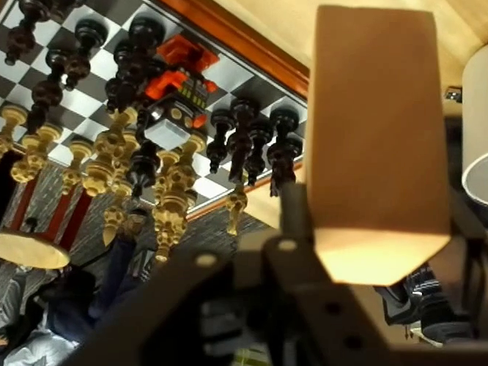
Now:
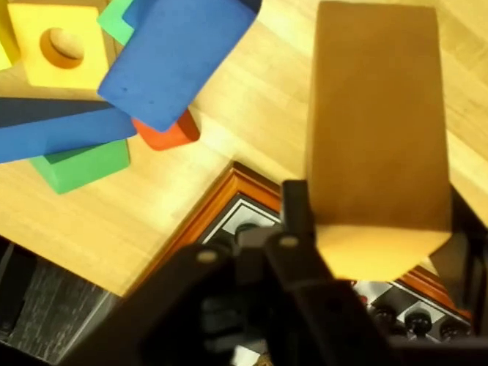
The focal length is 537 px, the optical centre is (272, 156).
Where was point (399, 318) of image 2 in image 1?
[263, 112]
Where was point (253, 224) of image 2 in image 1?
out of view
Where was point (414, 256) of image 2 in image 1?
moved
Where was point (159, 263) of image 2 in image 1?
out of view
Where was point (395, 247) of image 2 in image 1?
moved
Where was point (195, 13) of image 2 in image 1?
out of view
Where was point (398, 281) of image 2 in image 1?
[261, 71]
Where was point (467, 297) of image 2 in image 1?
on the gripper
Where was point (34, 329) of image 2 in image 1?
out of view
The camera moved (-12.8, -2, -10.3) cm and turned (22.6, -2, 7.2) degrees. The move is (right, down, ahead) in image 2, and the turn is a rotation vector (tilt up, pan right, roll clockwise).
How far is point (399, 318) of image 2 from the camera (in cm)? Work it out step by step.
Match in image 1: (263, 112)
Lens distortion: small
Corrected for the turn = (263, 112) rotated by (-22.6, 2, -7.2) degrees = (290, 329)
Parallax in x = 290 - 399 = -109 px
Pixels from centre = 290 - 272 = 18 px
Depth = (focal length · move right - pixels from centre · move ahead) / parallax = (537 · (-12.8) - 18 · (-10.3)) / (-109) = (-6873.6 - (-185.4)) / (-109) = -6688.2 / (-109) = 61.4 cm
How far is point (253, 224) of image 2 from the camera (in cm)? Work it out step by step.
Match in image 1: out of view, so can't triangulate
Depth by eye ≈ 55.2 cm
